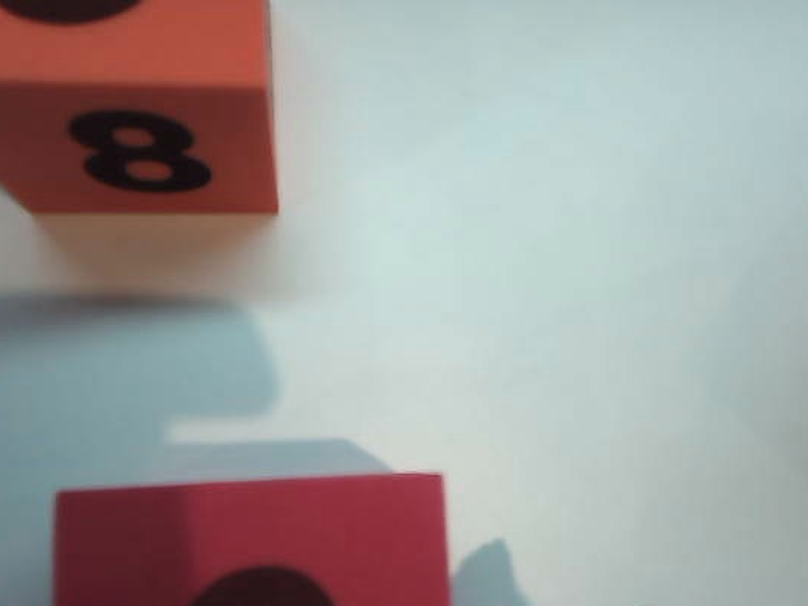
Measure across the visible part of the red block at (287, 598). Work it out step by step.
Physical size ≈ 4.7 cm
Endpoints: (56, 598), (449, 598)
Size in pixels = 449 - 56 = 393 px
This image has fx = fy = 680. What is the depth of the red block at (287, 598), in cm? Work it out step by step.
Distance = focal length * physical size / size in pixels = 680 * 4.7 / 393 = 8.1 cm
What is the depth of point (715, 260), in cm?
16.6
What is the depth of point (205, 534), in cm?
8.4
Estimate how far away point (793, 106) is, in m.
0.177
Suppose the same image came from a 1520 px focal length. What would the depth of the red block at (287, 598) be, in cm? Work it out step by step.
Distance = focal length * physical size / size in pixels = 1520 * 4.7 / 393 = 18.2 cm
